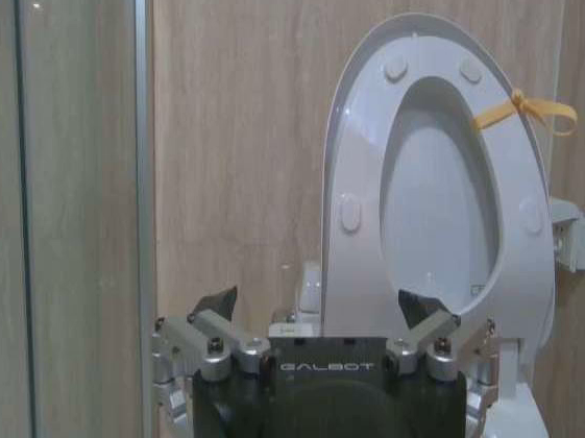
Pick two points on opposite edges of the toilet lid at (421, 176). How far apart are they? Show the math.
Physical size ≈ 34.6 cm
Opposite edges: (325, 175), (545, 178)
Size in pixels = √((545 - 325)² + (178 - 175)²) = 220 px
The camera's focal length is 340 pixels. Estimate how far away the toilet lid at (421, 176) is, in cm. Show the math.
Distance = focal length · physical size / size in pixels = 340 · 34.6 / 220 = 53.5 cm
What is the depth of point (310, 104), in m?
0.843
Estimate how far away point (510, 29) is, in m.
0.850
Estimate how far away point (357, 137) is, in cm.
53.4
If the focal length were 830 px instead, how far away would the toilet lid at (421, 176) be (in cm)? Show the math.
Distance = focal length · physical size / size in pixels = 830 · 34.6 / 220 = 130.5 cm
